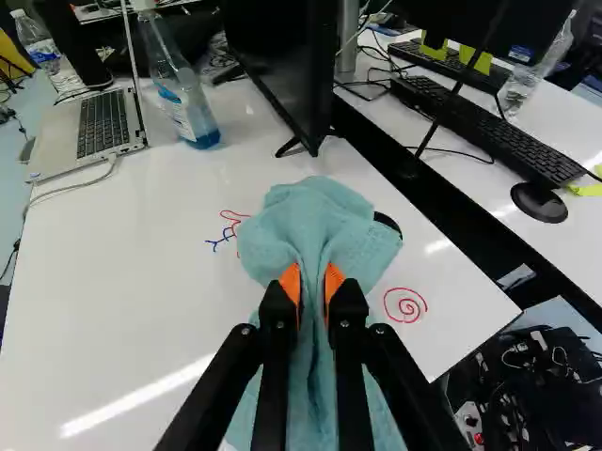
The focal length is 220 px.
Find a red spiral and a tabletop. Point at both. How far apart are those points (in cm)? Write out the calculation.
Red spiral: pixel (405, 305), depth ≈ 28.3 cm
Tabletop: pixel (113, 315), depth ≈ 27.6 cm
Difference in the image plane ≈ 36.6 cm
Depth difference = 28.3 - 27.6 = 0.7 cm
Total distance = √(difference in the image plane² + depth difference²) = √(36.6² + 0.7²) = 36.6 cm
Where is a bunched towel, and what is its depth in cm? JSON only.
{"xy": [320, 221], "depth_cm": 19.2}
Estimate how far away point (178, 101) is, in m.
0.38
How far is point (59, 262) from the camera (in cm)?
31.6
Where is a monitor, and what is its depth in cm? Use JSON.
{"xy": [282, 66], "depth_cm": 35.7}
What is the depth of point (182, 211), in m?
0.37
